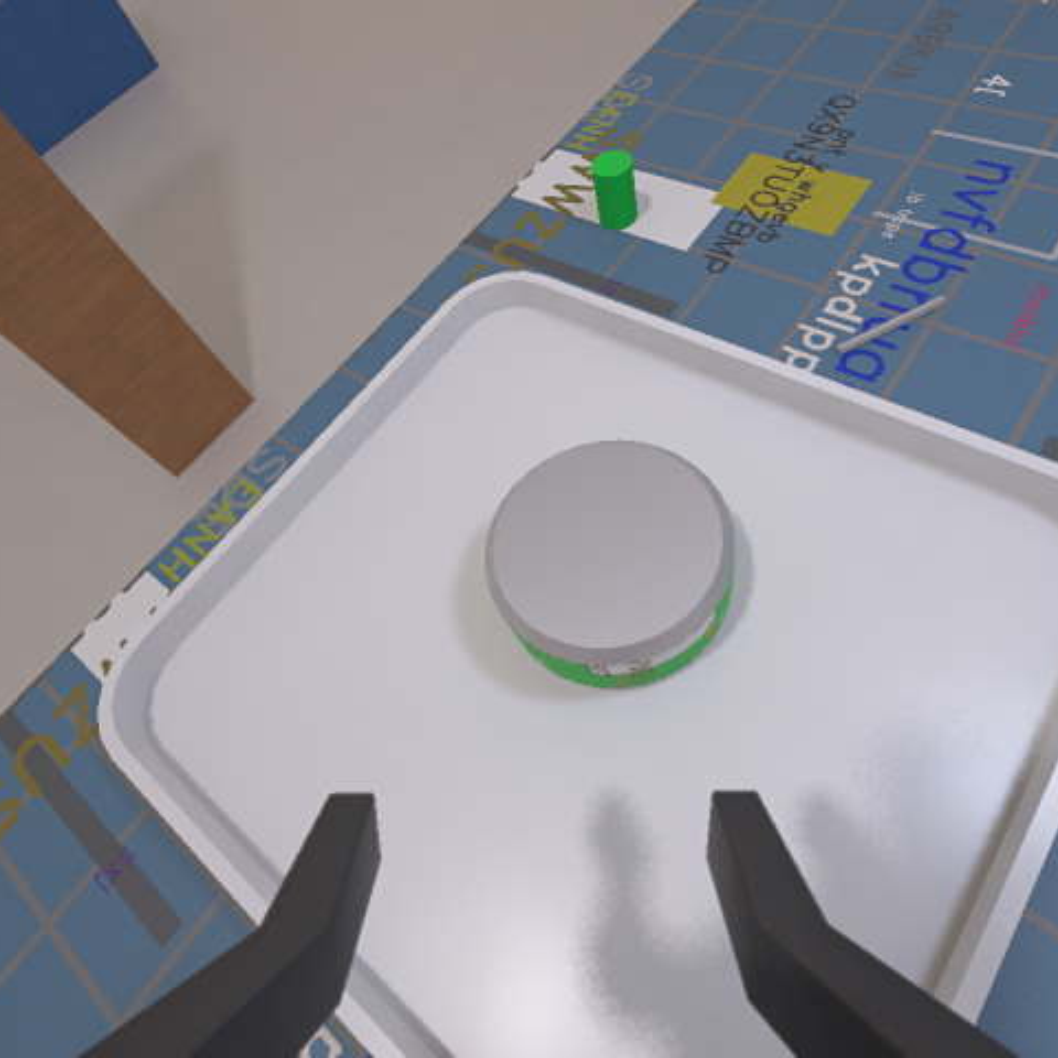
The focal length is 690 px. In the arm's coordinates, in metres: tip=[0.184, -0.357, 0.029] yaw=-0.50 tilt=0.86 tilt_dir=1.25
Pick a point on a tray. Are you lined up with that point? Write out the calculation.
Tray: pixel (578, 810)
Spot straight below the gripper: (616, 865)
Error right in the picture ≈ -0.011 m
Error up in the picture ≈ 0.017 m
Picture right, in the arm's axes = (cos(yaw), sin(yaw)) = (cos(-0.50), sin(-0.50)) = (0.878, -0.479)
Picture up, in the arm's axes = (-sin(yaw), cos(yaw)) = (0.479, 0.878)
Move = error right × picture right + error up × picture up = -0.011 × (0.878, -0.479) + 0.017 × (0.479, 0.878) = (-0.002, 0.020) m
Target = tip + move = (0.184, -0.357) + (-0.002, 0.020) = (0.182, -0.337) m
Length of the move = √((-0.002)² + 0.020²) = 0.02010 m
Lined up (within 0.02 m)? 0.02010 ≥ 0.02, so no
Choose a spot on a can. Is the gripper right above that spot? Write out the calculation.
Can: pixel (613, 563)
Spot straight below the gripper: (616, 865)
Error right in the picture ≈ 0.007 m
Error up in the picture ≈ 0.087 m
Picture right, in the arm's axes = (cos(yaw), sin(yaw)) = (cos(-0.50), sin(-0.50)) = (0.878, -0.479)
Picture up, in the arm's axes = (-sin(yaw), cos(yaw)) = (0.479, 0.878)
Move = error right × picture right + error up × picture up = 0.007 × (0.878, -0.479) + 0.087 × (0.479, 0.878) = (0.048, 0.073) m
Target = tip + move = (0.184, -0.357) + (0.048, 0.073) = (0.232, -0.284) m
Length of the move = √(0.048² + 0.073²) = 0.087 m
Lined up (within 0.02 m)? 0.087 ≥ 0.02, so no
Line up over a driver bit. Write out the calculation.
Driver bit: pixel (891, 325)
Spot straight below the gripper: (616, 865)
Error right in the picture ≈ 0.127 m
Error up in the picture ≈ 0.203 m
Picture right, in the arm's axes = (cos(yaw), sin(yaw)) = (cos(-0.50), sin(-0.50)) = (0.878, -0.479)
Picture up, in the arm's axes = (-sin(yaw), cos(yaw)) = (0.479, 0.878)
Move = error right × picture right + error up × picture up = 0.127 × (0.878, -0.479) + 0.203 × (0.479, 0.878) = (0.209, 0.117) m
Target = tip + move = (0.184, -0.357) + (0.209, 0.117) = (0.393, -0.240) m
Length of the move = √(0.209² + 0.117²) = 0.240 m
Lined up to begin with (within 0.02 m)? 0.240 ≥ 0.02, so no
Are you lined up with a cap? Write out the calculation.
Cap: pixel (616, 190)
Spot straight below the gripper: (616, 865)
Error right in the picture ≈ 0.018 m
Error up in the picture ≈ 0.297 m
Picture right, in the arm's axes = (cos(yaw), sin(yaw)) = (cos(-0.50), sin(-0.50)) = (0.878, -0.479)
Picture up, in the arm's axes = (-sin(yaw), cos(yaw)) = (0.479, 0.878)
Move = error right × picture right + error up × picture up = 0.018 × (0.878, -0.479) + 0.297 × (0.479, 0.878) = (0.158, 0.252) m
Target = tip + move = (0.184, -0.357) + (0.158, 0.252) = (0.342, -0.105) m
Length of the move = √(0.158² + 0.252²) = 0.297 m
Lined up (within 0.02 m)? 0.297 ≥ 0.02, so no
